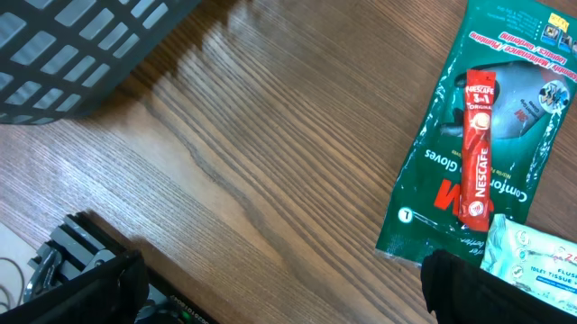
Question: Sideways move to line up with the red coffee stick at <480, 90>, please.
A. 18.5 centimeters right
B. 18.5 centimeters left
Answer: A

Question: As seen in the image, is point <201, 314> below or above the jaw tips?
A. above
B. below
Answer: B

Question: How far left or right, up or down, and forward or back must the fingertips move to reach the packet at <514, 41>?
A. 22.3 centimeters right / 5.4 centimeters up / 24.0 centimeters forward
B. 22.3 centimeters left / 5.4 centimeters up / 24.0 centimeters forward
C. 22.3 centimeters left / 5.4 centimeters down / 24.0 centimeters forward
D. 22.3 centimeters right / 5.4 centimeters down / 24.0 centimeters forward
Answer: A

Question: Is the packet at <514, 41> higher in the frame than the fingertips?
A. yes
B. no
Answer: A

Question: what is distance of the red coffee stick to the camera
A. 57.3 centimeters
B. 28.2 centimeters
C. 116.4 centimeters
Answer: B

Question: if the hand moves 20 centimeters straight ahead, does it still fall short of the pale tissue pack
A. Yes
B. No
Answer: B

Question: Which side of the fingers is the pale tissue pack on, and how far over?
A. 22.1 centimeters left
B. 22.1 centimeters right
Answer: B

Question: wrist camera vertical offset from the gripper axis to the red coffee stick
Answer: 1.1 centimeters up

